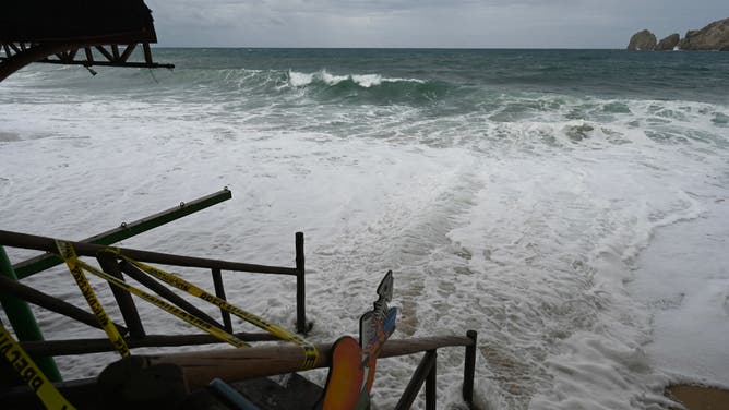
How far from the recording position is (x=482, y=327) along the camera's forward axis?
4.98 metres

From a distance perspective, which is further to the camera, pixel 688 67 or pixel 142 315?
pixel 688 67

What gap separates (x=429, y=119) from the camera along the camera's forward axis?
733 inches

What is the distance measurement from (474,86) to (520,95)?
15.7 ft

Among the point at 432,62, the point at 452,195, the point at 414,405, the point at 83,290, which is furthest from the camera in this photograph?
the point at 432,62

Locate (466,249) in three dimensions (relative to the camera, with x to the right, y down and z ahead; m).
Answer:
(1.78, 0.77, 6.82)

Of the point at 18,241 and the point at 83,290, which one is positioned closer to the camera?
the point at 83,290

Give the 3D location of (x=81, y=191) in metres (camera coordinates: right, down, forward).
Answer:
(-6.40, -0.31, 8.84)

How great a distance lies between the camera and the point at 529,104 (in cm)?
2205

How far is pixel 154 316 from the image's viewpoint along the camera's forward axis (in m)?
5.09

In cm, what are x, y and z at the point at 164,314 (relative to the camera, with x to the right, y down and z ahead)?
(-263, 144, 514)

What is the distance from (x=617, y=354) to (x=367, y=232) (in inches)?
167

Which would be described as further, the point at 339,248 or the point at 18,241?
the point at 339,248

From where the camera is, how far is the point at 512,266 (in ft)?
20.8

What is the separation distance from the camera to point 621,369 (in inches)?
170

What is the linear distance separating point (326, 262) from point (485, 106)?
1817 cm

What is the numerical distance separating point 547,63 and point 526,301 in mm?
62436

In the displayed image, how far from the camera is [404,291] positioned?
5.67 metres

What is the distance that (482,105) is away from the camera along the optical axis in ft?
72.7

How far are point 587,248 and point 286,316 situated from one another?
527 centimetres

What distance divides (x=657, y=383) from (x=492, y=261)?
2.74 metres

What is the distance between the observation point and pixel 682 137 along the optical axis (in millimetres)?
14727

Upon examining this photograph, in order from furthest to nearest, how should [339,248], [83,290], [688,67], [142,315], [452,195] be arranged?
[688,67] → [452,195] → [339,248] → [142,315] → [83,290]
